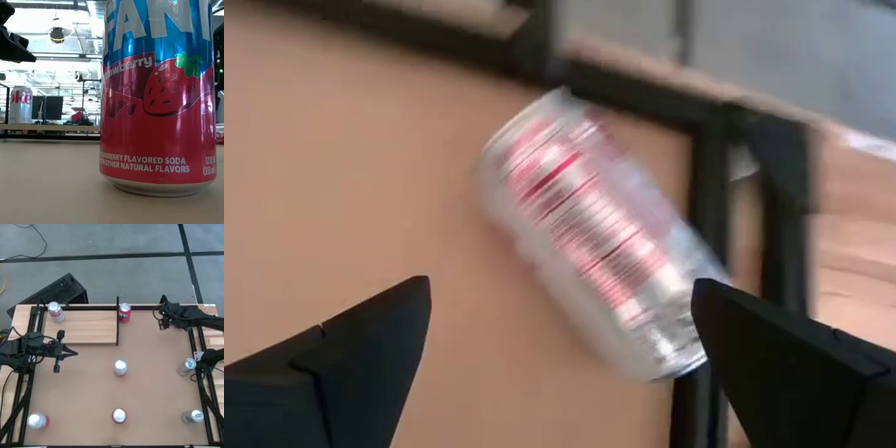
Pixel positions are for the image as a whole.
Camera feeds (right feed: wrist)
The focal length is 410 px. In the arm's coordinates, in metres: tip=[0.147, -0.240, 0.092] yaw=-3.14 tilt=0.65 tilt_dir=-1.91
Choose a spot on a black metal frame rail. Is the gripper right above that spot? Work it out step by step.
Black metal frame rail: pixel (709, 187)
Going straight down, the gripper lands at: (502, 309)
Gap right in the picture ~ 0.117 m
Gap up in the picture ~ 0.071 m
Picture right, in the arm's axes = (cos(yaw), sin(yaw)) = (cos(-3.14), sin(-3.14)) = (-1.000, -0.002)
Picture up, in the arm's axes = (-sin(yaw), cos(yaw)) = (0.002, -1.000)
Move = gap right * picture right + gap up * picture up = 0.117 * (-1.000, -0.002) + 0.071 * (0.002, -1.000) = (-0.117, -0.071) m
New position = tip + move = (0.147, -0.240) + (-0.117, -0.071) = (0.030, -0.311) m
Length of the move = sqrt((-0.117)**2 + (-0.071)**2) = 0.137 m
Lined up (within 0.02 m)? 0.137 >= 0.02, so no
